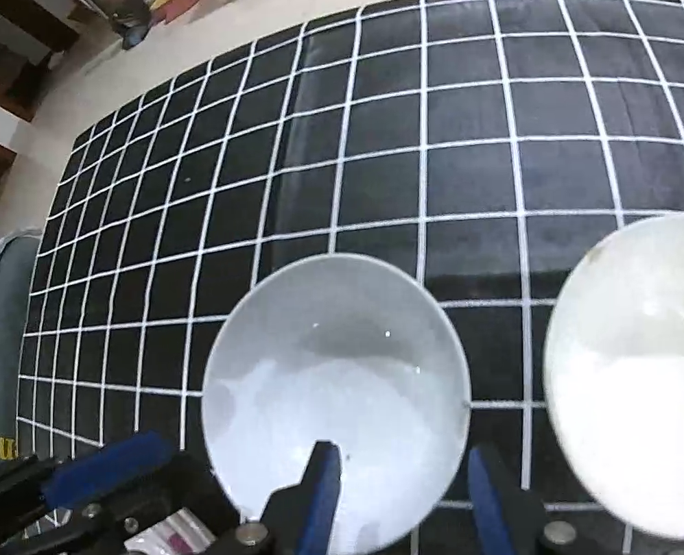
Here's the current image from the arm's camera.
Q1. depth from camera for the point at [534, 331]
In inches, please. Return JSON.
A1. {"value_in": 7.1}

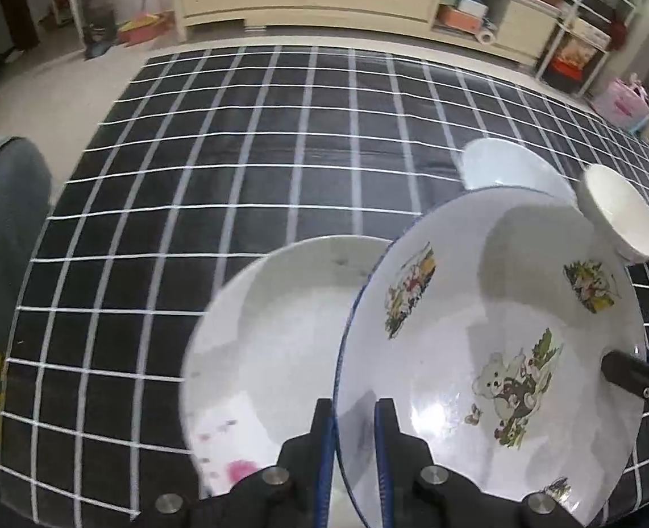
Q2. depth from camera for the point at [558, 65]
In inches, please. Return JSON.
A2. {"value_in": 51.3}

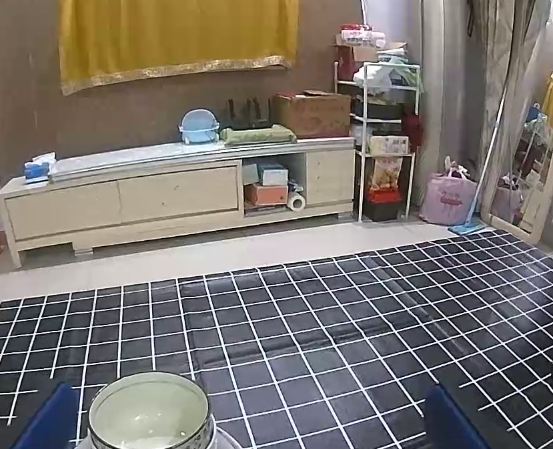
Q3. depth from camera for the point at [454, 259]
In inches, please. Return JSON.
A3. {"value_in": 33.0}

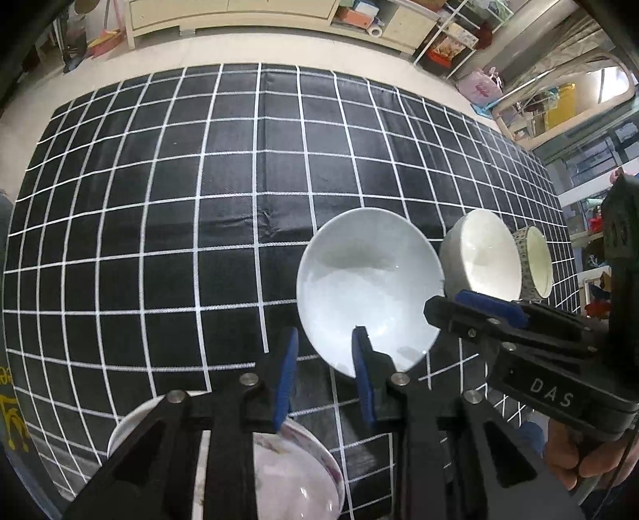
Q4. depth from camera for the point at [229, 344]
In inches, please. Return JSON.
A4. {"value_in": 7.0}

